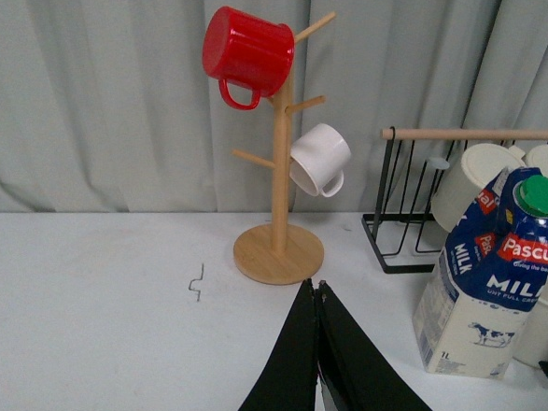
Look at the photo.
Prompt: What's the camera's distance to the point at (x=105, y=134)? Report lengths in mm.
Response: 521 mm

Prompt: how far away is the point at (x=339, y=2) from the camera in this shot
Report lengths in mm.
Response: 422 mm

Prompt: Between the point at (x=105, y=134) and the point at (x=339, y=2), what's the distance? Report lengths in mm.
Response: 352 mm

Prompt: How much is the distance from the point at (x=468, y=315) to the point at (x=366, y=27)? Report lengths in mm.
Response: 335 mm

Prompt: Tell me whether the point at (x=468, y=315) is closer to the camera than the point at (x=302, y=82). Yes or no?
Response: yes

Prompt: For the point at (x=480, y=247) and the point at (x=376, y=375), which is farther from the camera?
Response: the point at (x=480, y=247)

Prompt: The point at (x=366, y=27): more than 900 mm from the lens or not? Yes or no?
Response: no

